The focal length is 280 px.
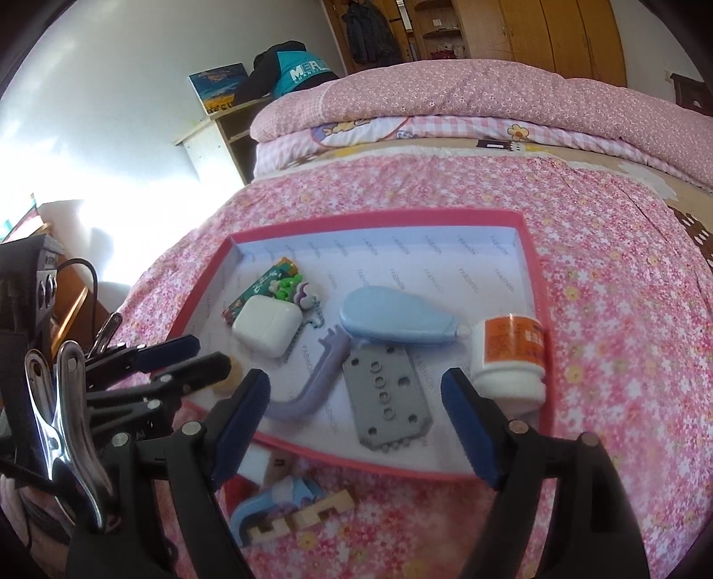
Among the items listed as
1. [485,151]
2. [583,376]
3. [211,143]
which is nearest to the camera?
[583,376]

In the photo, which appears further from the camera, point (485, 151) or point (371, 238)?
point (485, 151)

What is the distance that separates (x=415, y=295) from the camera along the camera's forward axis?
17.6 centimetres

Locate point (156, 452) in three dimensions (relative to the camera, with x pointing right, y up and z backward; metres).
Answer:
(-0.062, -0.047, -0.058)

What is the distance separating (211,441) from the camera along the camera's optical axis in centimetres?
6.6

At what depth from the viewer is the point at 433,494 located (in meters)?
0.116

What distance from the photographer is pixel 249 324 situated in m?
0.196

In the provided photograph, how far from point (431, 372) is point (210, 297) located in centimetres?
21.7

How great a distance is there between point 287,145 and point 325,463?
79.4 cm

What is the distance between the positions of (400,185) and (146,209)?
1416mm

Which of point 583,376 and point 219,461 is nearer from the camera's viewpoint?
point 219,461

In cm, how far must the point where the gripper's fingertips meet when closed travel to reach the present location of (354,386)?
3.4

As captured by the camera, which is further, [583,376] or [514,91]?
[514,91]

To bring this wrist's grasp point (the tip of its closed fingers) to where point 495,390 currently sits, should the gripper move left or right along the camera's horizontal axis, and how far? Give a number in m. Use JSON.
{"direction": "right", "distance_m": 0.060}

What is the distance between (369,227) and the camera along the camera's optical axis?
224mm

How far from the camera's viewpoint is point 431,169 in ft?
1.189

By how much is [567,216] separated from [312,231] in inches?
11.18

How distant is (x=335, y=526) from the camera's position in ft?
0.382

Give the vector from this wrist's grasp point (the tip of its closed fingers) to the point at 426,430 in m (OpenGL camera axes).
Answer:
(0.037, -0.036, -0.007)

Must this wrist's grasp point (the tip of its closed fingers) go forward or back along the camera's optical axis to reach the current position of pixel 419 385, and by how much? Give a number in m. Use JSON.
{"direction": "forward", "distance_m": 0.020}

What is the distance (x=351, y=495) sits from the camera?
0.127 metres

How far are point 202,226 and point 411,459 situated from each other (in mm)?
471

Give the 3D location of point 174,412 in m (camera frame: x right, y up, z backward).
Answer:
(-0.093, -0.057, -0.109)

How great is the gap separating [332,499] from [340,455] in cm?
2.9

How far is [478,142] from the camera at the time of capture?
0.485 metres

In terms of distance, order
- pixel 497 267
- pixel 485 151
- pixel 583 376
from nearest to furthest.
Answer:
pixel 583 376
pixel 497 267
pixel 485 151

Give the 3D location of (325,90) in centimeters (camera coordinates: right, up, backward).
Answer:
(-8.4, 57.2, -58.7)
